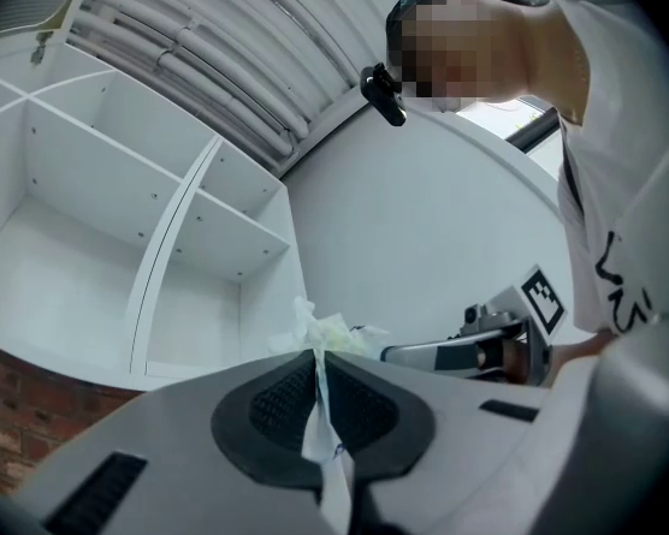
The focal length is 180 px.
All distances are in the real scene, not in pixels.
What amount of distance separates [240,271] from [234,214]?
8.15 inches

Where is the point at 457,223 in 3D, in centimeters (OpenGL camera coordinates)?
(43.0, 15.0, -56.7)

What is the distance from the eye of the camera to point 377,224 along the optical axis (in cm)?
75.5

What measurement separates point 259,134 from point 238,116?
16.7cm

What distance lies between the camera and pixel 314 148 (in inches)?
52.41

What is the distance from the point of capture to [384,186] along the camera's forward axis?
0.80 meters

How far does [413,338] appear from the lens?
536mm

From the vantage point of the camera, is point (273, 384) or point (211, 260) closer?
point (273, 384)

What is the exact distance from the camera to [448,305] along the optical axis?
0.51m

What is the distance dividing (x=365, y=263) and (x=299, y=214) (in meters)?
0.60

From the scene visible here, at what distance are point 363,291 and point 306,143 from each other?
4.034ft

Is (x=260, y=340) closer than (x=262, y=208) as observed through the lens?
Yes

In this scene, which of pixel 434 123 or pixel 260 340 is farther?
pixel 434 123

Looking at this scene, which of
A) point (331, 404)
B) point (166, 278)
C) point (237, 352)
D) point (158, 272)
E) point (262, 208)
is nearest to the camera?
point (331, 404)

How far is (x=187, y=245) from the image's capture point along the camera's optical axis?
353 millimetres

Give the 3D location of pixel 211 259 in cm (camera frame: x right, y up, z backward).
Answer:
(-32.3, 2.1, -41.4)

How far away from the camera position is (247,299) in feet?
1.62

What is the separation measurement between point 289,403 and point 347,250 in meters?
0.74

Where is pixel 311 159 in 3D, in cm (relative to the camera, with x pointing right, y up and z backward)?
(-17.1, 85.4, -128.8)

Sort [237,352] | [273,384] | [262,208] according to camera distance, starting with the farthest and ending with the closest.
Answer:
[262,208]
[237,352]
[273,384]

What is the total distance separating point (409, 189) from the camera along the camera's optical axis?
0.72m

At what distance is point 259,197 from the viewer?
0.63 m

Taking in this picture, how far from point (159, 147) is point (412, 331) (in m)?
1.00
